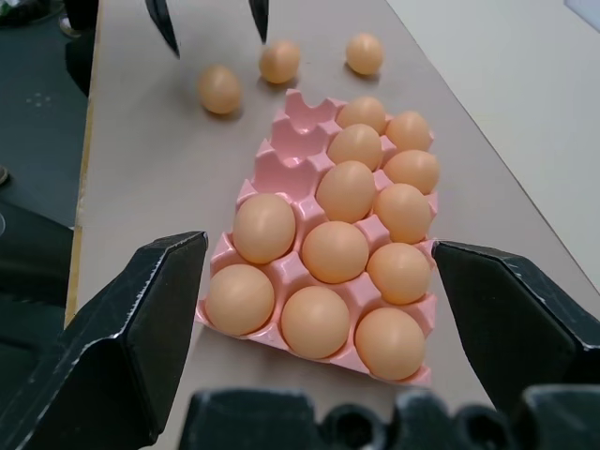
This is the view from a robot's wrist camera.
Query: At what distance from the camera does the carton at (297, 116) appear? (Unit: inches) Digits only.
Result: 13.2
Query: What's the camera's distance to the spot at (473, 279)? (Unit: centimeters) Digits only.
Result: 8.3
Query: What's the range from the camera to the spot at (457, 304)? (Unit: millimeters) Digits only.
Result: 92
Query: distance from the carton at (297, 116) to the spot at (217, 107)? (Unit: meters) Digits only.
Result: 0.071
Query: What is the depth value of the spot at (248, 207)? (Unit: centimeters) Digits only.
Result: 23.0
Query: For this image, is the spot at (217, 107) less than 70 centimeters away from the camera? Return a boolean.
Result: true
